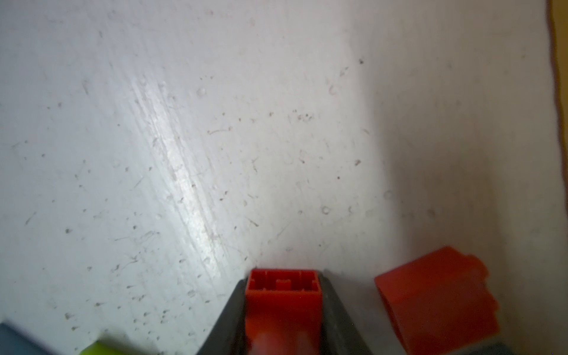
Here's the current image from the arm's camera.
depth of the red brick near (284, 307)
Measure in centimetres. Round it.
8 cm

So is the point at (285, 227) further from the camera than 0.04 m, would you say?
yes

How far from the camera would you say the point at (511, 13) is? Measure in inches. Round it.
3 in

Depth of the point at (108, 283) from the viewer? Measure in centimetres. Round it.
10 cm

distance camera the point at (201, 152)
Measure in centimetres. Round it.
9 cm

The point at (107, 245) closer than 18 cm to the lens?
yes

